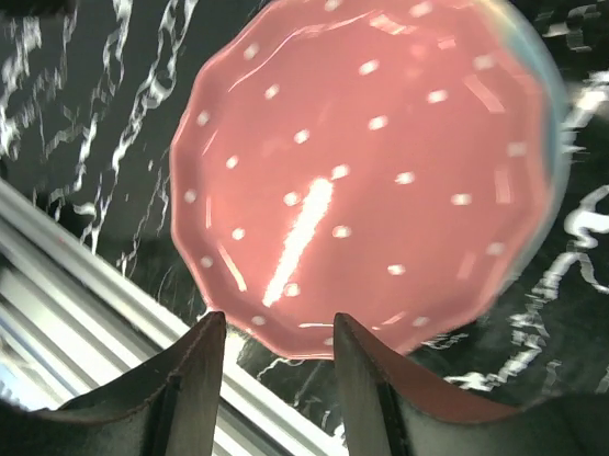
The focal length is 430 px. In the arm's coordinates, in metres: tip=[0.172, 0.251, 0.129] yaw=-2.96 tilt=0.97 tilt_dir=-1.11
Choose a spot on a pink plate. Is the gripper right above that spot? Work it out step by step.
Pink plate: at (360, 175)
Spot straight below the gripper: (354, 308)
Offset right in the image ≈ 0.011 m
Offset up in the image ≈ 0.071 m
Image right, in the arm's axes = (cos(yaw), sin(yaw)) = (cos(-2.96), sin(-2.96)) = (-0.984, -0.181)
Image up, in the arm's axes = (-sin(yaw), cos(yaw)) = (0.181, -0.984)
Move = offset right × image right + offset up × image up = 0.011 × (-0.984, -0.181) + 0.071 × (0.181, -0.984) = (0.002, -0.072) m
New position = tip + move = (0.172, 0.251) + (0.002, -0.072) = (0.174, 0.179) m
Length of the move = √(0.002² + (-0.072)²) = 0.072 m
Lined up (within 0.02 m)? 0.072 ≥ 0.02, so no
